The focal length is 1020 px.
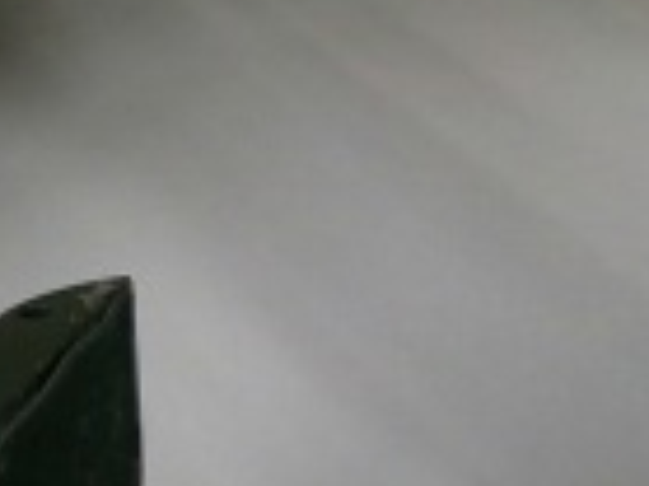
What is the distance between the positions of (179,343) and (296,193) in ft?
0.114

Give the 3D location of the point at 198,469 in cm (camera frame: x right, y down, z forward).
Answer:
(-1.9, 3.6, 16.1)

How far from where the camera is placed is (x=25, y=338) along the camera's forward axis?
86 mm

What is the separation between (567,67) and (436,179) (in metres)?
0.036

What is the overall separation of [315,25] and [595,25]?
57 millimetres

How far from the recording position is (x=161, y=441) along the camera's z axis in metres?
0.165

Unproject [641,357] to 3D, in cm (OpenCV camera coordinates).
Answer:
(5.1, 1.8, 15.9)

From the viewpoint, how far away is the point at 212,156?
0.195 meters

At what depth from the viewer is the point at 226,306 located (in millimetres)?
176

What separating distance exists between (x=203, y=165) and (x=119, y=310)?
102 millimetres

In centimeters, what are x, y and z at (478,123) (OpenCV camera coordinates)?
(2.9, -2.2, 19.0)

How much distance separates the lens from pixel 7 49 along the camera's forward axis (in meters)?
0.220

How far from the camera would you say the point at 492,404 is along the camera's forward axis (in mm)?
159

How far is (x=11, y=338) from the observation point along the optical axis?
86 millimetres

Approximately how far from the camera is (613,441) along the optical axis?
15.2 centimetres

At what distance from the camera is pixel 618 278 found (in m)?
0.168
